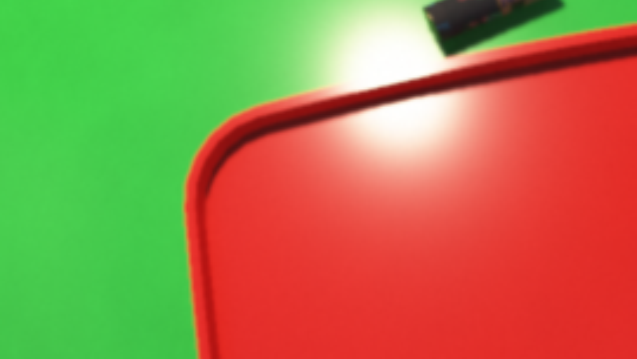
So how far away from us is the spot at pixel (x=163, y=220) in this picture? Approximately 28.7 centimeters.
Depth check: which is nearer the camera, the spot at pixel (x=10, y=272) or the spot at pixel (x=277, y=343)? The spot at pixel (x=277, y=343), by the look of it.
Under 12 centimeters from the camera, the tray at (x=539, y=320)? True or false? false
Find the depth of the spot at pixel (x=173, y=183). It's roughly 29.1 centimeters from the lens.
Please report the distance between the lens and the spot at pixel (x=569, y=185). Roughly 23.6 centimeters.
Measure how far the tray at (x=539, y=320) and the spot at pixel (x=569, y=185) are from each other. Straight line: 5.7 centimeters.
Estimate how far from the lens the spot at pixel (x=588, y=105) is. I'd say 24.3 centimeters.
